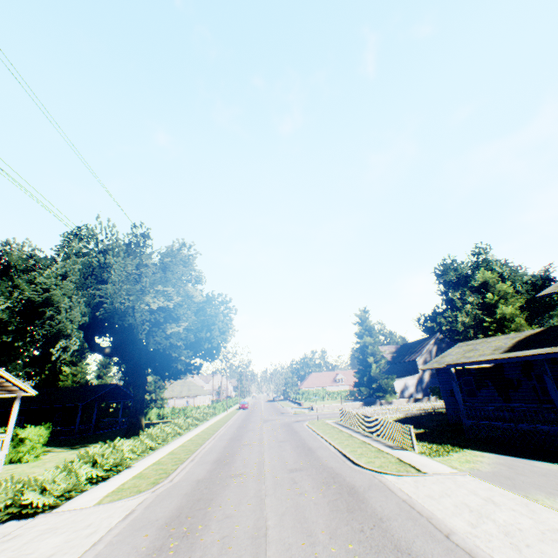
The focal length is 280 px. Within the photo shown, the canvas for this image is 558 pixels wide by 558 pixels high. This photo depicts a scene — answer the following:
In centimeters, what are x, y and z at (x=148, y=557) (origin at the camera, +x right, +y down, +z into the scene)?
(-318, 679, 680)

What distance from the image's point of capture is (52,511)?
10016 mm

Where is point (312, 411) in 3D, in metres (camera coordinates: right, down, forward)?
(5.15, 20.28, 42.84)

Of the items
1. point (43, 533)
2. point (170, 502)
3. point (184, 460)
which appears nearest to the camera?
point (43, 533)

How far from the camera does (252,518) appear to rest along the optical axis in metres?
8.51

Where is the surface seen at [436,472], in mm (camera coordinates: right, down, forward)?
(6306, 7738, 11180)

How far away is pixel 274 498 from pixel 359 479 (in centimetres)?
362

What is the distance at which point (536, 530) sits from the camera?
21.9 ft

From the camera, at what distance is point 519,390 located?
18.9 metres

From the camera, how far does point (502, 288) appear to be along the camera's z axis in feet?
112

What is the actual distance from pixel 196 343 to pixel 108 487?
66.4ft

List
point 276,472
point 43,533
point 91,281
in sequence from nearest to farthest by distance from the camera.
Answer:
point 43,533 → point 276,472 → point 91,281

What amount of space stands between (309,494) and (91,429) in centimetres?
3508

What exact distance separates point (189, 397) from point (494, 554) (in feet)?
251

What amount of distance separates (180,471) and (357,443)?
10.5m

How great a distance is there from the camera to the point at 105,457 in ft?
47.0

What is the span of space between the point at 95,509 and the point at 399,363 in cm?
5551

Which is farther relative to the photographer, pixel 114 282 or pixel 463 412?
pixel 114 282

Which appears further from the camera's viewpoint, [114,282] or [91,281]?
[91,281]

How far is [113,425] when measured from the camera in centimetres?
4075

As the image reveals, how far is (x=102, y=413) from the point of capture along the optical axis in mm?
48406

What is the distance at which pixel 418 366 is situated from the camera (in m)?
49.8

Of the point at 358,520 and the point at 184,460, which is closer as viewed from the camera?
the point at 358,520
